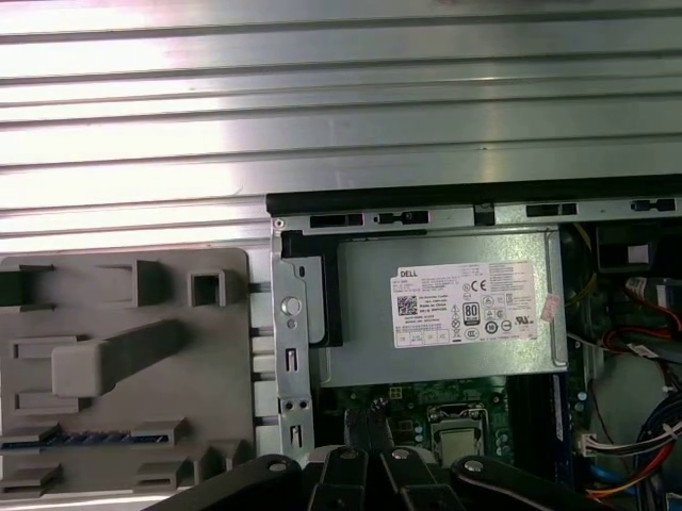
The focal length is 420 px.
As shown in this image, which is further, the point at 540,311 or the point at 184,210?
the point at 184,210

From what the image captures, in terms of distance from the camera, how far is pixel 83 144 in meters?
0.38

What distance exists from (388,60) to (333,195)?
9.28 inches

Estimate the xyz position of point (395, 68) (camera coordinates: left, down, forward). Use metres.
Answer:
(-0.052, -0.178, 0.388)

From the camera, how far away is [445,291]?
0.22m

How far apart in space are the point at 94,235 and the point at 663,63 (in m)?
0.55

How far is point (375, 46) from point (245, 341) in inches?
11.57

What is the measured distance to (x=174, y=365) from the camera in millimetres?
370

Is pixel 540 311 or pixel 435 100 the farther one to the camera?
pixel 435 100

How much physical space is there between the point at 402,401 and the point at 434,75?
296 millimetres

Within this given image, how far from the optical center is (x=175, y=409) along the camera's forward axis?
0.37m

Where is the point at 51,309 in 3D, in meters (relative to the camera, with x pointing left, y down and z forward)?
(0.252, 0.042, 0.367)

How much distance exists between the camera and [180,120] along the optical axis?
383 millimetres

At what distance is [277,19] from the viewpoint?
0.39 metres

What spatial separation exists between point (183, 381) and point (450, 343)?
0.826 ft

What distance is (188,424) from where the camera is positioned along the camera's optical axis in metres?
0.37

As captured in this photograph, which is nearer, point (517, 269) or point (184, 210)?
point (517, 269)

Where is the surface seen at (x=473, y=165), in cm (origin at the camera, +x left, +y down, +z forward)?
(-12.3, -8.8, 38.7)

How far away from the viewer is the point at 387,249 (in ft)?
0.73

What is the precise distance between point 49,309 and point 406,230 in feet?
1.08

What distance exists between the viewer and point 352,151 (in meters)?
0.39
